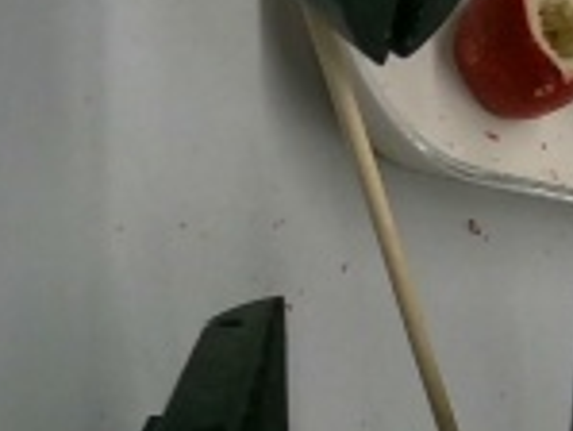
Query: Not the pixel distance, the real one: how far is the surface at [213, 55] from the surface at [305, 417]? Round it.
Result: approximately 0.07 metres
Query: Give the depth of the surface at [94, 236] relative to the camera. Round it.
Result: approximately 0.13 metres
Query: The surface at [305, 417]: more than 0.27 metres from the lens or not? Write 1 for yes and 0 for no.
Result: 0
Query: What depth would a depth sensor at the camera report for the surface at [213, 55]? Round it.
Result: approximately 0.15 metres
